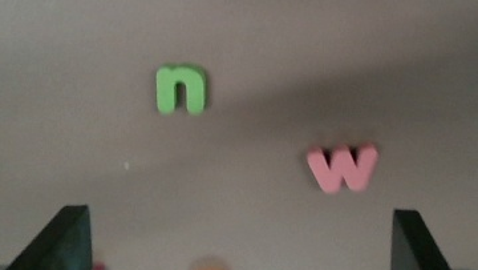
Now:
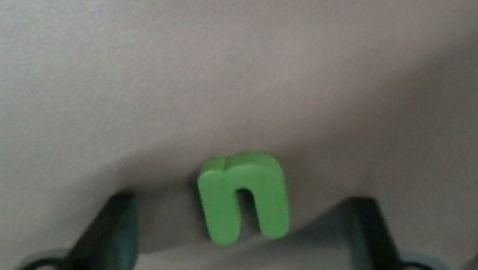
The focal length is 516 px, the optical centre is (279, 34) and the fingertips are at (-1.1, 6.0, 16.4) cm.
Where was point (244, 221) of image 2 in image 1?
[178, 100]
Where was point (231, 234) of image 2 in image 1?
[169, 107]
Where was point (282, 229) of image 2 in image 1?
[199, 111]
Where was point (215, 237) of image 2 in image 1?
[160, 107]
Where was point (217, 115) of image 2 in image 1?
[174, 38]
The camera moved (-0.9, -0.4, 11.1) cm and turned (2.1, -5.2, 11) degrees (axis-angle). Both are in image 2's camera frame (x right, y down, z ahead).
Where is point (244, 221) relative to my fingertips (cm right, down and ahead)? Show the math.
Match in image 1: (178, 100)
Lens distortion: small
Corrected for the turn = (178, 100) rotated by (-2.1, 5.2, -11) degrees = (241, 132)
Disparity in y = 132 - 221 = -89 px
Pixels from centre = 132 - 34 = 98 px
Depth = (focal length * move down - pixels from centre * move ahead) / disparity = (516 * (-0.4) - 98 * 11.1) / (-89) = (-206.4 - 1087.8) / (-89) = -1294.2 / (-89) = 14.5 cm
Right of the camera = (x - centre x) * depth / focal length = (244 - 279) * 14.5 / 516 = -1.0 cm
Down from the camera = (y - centre y) * depth / focal length = (221 - 34) * 14.5 / 516 = 5.3 cm
From the fingertips = (right, down, depth) - fingertips = (-1.0, 5.3, 14.5) - (-1.1, 6.0, 16.4) = (0.1, -0.7, -1.9) cm
Would the fingertips close on that exact spot? yes
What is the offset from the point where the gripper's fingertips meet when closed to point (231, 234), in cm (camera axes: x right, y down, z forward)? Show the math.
Match in image 1: (169, 107)
Lens distortion: small
Corrected for the turn = (169, 107) rotated by (-2.1, 5.2, -11) degrees = (234, 140)
Disparity in y = 140 - 234 = -94 px
Pixels from centre = 140 - 34 = 106 px
Depth = (focal length * move down - pixels from centre * move ahead) / disparity = (516 * (-0.4) - 106 * 11.1) / (-94) = (-206.4 - 1176.6) / (-94) = -1383 / (-94) = 14.7 cm
Right of the camera = (x - centre x) * depth / focal length = (231 - 279) * 14.7 / 516 = -1.4 cm
Down from the camera = (y - centre y) * depth / focal length = (234 - 34) * 14.7 / 516 = 5.7 cm
From the fingertips = (right, down, depth) - fingertips = (-1.4, 5.7, 14.7) - (-1.1, 6.0, 16.4) = (-0.3, -0.3, -1.7) cm
Would the fingertips close on that exact spot? yes
